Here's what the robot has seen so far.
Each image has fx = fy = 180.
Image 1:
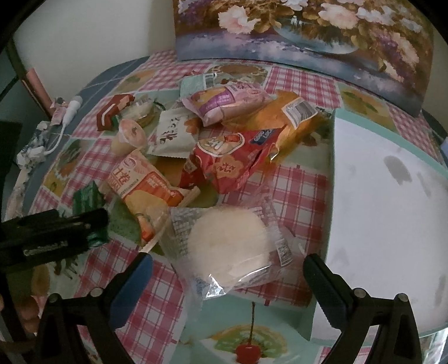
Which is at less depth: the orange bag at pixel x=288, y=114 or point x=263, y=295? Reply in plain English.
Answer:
Point x=263, y=295.
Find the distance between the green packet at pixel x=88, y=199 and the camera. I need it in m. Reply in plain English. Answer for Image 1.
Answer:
Looks like 0.150 m.
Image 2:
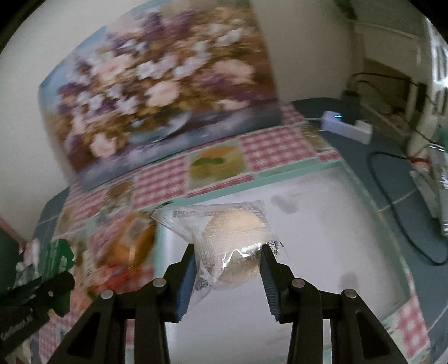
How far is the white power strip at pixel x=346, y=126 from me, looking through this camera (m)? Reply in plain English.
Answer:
Depth: 0.306 m.
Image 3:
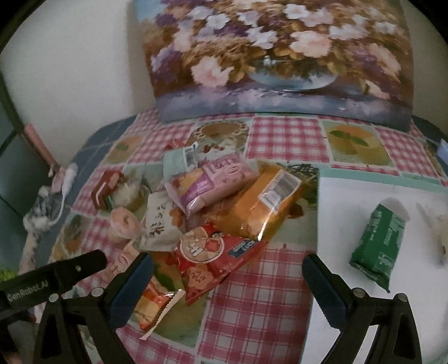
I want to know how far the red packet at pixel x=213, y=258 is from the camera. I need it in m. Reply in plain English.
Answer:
Maybe 0.123 m.
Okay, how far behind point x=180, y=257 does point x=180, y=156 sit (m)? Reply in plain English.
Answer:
Around 0.126 m deeper.
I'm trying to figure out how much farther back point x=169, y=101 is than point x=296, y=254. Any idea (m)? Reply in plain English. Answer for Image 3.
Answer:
It's 0.224 m deeper.
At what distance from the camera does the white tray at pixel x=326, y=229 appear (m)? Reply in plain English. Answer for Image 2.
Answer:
About 0.203 m.
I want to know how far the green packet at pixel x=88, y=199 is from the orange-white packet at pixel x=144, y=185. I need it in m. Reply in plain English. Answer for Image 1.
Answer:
Best guess: 0.079 m.
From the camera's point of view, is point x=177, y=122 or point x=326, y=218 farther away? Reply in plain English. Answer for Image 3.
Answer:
Point x=177, y=122 is the farther one.
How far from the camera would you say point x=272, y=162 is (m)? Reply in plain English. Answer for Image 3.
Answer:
It's roughly 0.241 m from the lens.
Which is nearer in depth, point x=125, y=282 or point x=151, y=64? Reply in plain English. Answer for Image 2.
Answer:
It's point x=125, y=282.
